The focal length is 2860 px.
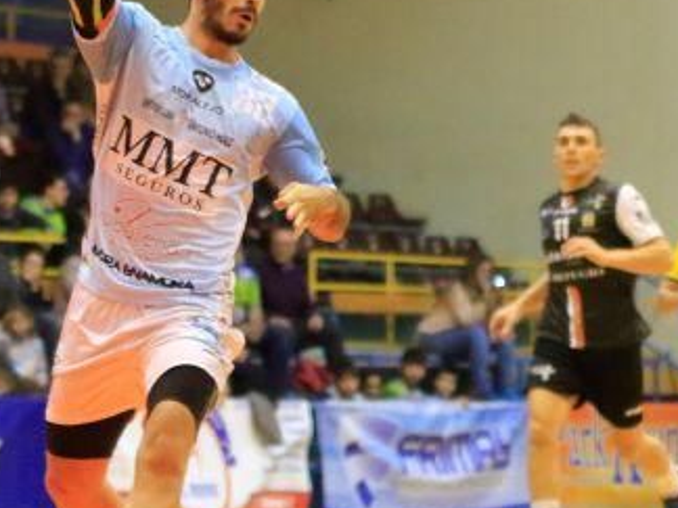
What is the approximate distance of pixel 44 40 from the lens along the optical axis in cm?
3598

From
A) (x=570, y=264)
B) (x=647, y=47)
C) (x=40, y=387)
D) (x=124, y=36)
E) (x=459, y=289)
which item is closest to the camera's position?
(x=124, y=36)

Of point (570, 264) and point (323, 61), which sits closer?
point (570, 264)

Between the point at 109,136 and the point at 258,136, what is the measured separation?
0.48m

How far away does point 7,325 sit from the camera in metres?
23.6

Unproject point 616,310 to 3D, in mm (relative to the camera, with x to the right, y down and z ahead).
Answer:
(1581, 321, 16382)

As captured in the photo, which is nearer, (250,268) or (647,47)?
(250,268)

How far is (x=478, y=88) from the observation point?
34377 millimetres

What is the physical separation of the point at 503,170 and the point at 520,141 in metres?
0.40

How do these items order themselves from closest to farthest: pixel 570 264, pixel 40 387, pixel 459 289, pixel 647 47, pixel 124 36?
pixel 124 36 < pixel 570 264 < pixel 40 387 < pixel 459 289 < pixel 647 47

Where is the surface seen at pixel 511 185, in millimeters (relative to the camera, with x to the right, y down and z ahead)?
(2050, -822, 34022)

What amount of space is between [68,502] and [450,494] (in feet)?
54.0

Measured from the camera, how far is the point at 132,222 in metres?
9.08

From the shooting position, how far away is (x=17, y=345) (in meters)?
23.6

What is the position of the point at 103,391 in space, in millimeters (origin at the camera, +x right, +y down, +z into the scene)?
(-750, 440, 9092)

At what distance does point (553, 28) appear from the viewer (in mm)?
33947

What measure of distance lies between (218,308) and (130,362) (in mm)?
327

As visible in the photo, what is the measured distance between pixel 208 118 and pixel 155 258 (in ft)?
1.61

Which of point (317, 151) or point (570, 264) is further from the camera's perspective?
point (570, 264)

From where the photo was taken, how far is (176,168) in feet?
29.9

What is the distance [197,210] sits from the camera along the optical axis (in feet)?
29.8

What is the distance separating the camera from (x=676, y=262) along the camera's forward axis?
2005cm

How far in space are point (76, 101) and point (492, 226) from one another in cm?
525
